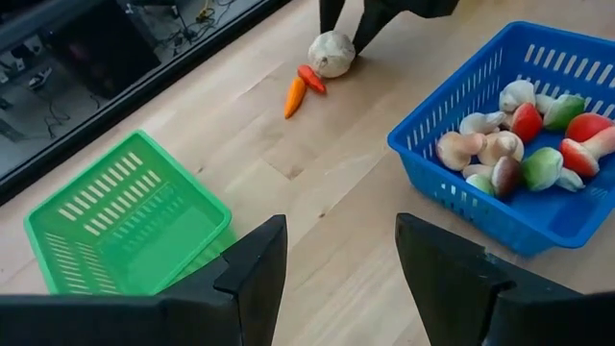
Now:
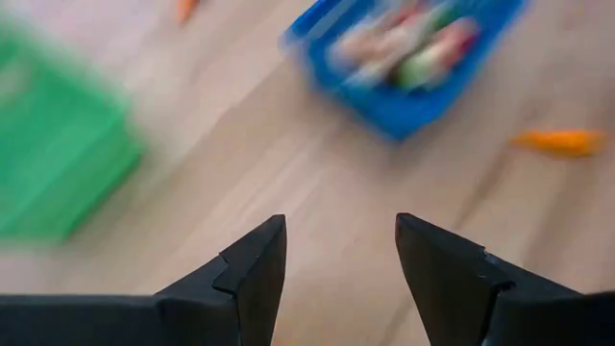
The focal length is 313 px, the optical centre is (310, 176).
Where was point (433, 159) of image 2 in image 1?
[576, 282]
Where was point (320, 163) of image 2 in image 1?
hidden
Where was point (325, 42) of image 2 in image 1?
[426, 145]
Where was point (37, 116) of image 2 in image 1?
[163, 214]
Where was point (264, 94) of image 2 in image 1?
[362, 197]
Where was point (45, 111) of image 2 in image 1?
[170, 209]
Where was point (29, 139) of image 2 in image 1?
[154, 234]
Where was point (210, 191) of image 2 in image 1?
[305, 301]
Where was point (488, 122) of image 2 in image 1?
out of view
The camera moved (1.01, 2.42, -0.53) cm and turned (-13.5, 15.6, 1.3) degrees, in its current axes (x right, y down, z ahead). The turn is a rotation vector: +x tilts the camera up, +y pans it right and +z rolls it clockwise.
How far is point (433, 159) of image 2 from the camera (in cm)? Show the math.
Match in image 1: (576, 282)
Lens distortion: small
With the camera's turn undone = (576, 282) rotated by (13.5, -15.6, -1.3) degrees = (448, 190)
Shift in y = 190 - 159 = 31 px
Pixels from centre = 190 - 176 = 14 px
Depth = (focal length * move down - pixels from centre * move ahead) / shift = (313 * 2.42 - 14 * (-0.53)) / 31 = (757.46 - (-7.42)) / 31 = 764.88 / 31 = 24.7 cm
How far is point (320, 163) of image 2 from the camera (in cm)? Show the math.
Match in image 1: hidden, so can't triangulate
Depth by eye ~ 23.6 cm
